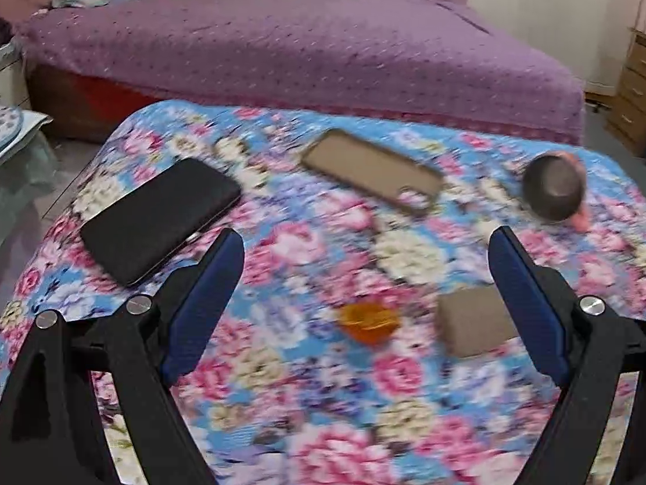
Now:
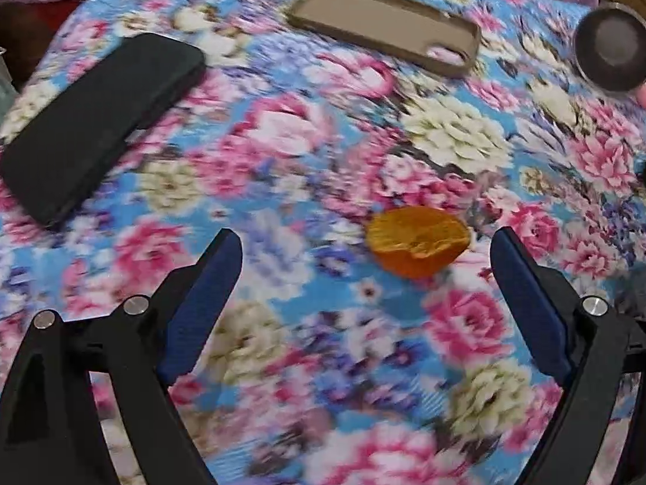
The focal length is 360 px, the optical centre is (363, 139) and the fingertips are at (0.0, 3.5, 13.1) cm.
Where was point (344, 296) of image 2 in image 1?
[323, 350]
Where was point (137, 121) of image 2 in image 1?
[194, 226]
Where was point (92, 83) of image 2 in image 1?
[155, 188]
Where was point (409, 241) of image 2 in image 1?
[364, 321]
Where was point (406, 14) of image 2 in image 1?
[388, 163]
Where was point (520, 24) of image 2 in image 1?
[480, 168]
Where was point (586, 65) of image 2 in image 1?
[531, 200]
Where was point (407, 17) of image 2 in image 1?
[388, 165]
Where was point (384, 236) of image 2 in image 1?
[350, 317]
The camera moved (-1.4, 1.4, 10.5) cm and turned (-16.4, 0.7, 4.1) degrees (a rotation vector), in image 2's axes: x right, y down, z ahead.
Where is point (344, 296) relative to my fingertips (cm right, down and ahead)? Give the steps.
Match in image 1: (323, 350)
Lens distortion: too large to triangulate
Depth by eye ≈ 13.4 cm
Right of the camera ≈ -0.8 cm
Down from the camera ≈ 6.3 cm
From the fingertips = (right, down, depth) − fingertips = (-0.8, 6.3, 13.4) − (0.0, 3.5, 13.1) = (-0.8, 2.8, 0.3) cm
If I closed now, would that point be between the fingertips? no
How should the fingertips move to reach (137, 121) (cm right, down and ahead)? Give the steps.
Match in image 1: (194, 226)
Lens distortion: too large to triangulate
Depth by eye ≈ 17.1 cm
Right of the camera ≈ -12.6 cm
Down from the camera ≈ -1.0 cm
From the fingertips = (right, down, depth) − fingertips = (-12.6, -1.0, 17.1) − (0.0, 3.5, 13.1) = (-12.6, -4.5, 4.0) cm
If I closed now, would that point be between the fingertips? no
